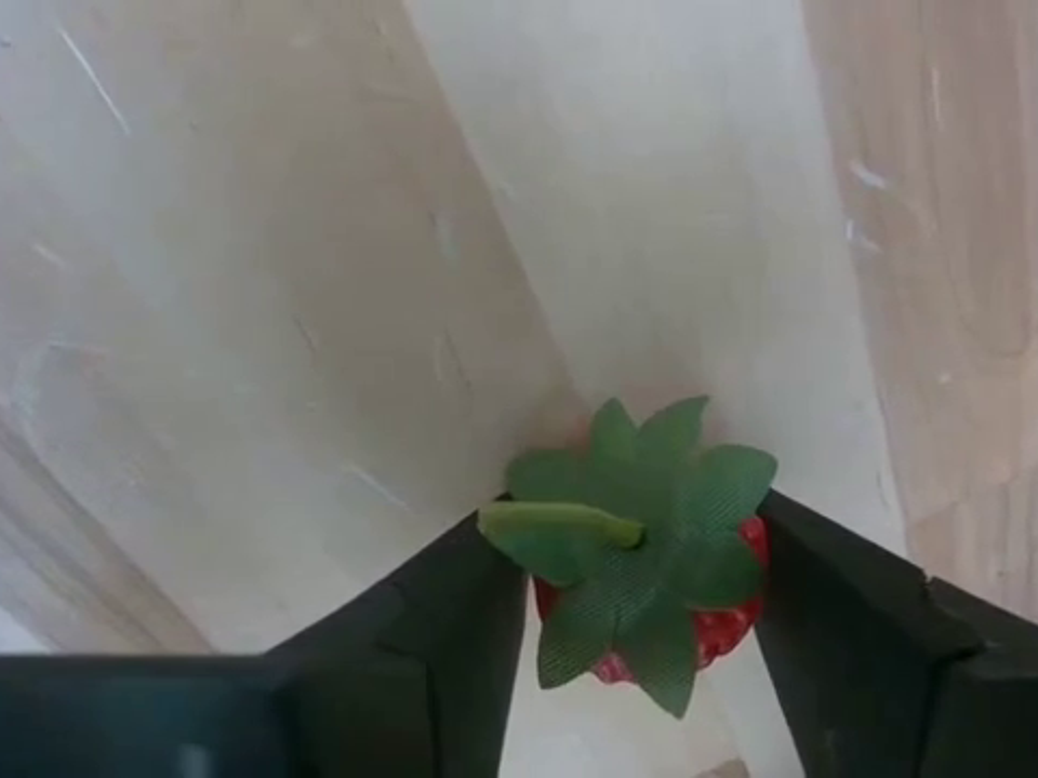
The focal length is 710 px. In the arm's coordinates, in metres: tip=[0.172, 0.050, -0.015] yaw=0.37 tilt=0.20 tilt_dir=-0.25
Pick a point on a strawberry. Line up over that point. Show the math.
Strawberry: at (643, 567)
Spot straight below the gripper: (636, 514)
Gap right in the image ≈ -0.005 m
Gap up in the image ≈ 0.009 m (measured in the arm's xy plane; from this camera angle, the point appears below the landing spot)
Image right, in the arm's axes = (cos(yaw), sin(yaw)) = (cos(0.37), sin(0.37)) = (0.932, 0.362)
Image up, in the arm's axes = (-sin(yaw), cos(yaw)) = (-0.362, 0.932)
Move = gap right · image right + gap up · image up = -0.005 · (0.932, 0.362) + 0.009 · (-0.362, 0.932) = (-0.008, 0.007) m
New position = tip + move = (0.172, 0.050) + (-0.008, 0.007) = (0.164, 0.057) m
Distance to move = √((-0.008)² + 0.007²) = 0.011 m
Lined up already (within 0.02 m)? 0.011 < 0.02, so yes
